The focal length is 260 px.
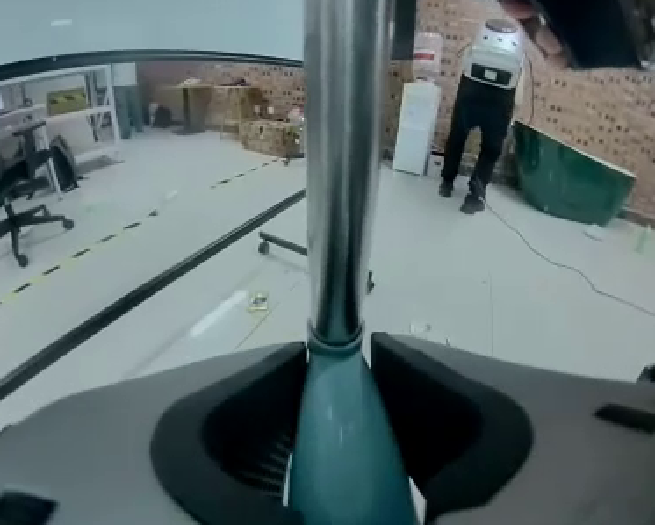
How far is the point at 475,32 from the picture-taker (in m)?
1.648

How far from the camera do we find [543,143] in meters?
1.538

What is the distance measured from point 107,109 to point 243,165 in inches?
60.52

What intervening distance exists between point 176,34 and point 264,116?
10.842ft

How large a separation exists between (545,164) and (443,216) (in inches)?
40.61

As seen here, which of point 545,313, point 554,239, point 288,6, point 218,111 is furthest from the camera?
point 218,111

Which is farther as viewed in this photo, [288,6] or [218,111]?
[218,111]

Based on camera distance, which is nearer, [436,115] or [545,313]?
[545,313]

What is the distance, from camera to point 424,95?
192.3cm

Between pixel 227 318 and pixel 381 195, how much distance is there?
1.418 metres

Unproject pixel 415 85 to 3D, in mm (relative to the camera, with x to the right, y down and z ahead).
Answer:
(778, -1530, 1902)

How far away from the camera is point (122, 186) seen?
178.4cm

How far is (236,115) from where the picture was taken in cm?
313.4

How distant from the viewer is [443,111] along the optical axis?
223.2 cm

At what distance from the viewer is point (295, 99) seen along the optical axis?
2.831 meters

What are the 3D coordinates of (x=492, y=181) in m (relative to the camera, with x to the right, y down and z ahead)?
(1.730, -0.789, 2.382)

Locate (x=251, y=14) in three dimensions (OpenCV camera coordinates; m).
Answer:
(-0.179, -0.547, 0.422)

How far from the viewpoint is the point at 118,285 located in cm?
99.7

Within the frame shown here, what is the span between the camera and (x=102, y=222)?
53.60 inches

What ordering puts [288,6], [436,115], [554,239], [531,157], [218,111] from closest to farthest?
[288,6] → [554,239] → [531,157] → [436,115] → [218,111]

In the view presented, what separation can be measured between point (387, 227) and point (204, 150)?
7.747ft

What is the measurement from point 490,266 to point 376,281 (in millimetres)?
649

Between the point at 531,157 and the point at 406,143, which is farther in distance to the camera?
the point at 406,143
